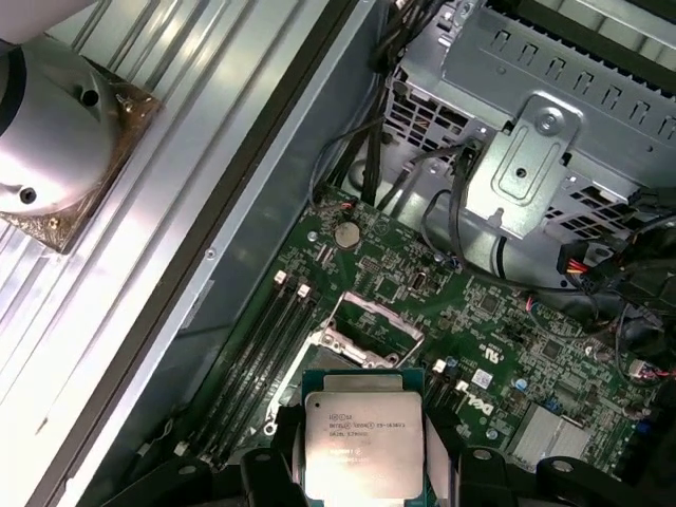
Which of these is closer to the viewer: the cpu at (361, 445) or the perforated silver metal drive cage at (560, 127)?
The cpu
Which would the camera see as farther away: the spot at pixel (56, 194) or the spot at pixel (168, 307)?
The spot at pixel (56, 194)
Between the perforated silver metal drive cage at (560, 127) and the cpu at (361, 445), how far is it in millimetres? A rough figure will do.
~220 millimeters
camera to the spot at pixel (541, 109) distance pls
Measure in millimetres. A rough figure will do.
~252 millimeters
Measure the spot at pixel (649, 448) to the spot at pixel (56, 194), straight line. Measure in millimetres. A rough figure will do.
~493 millimeters
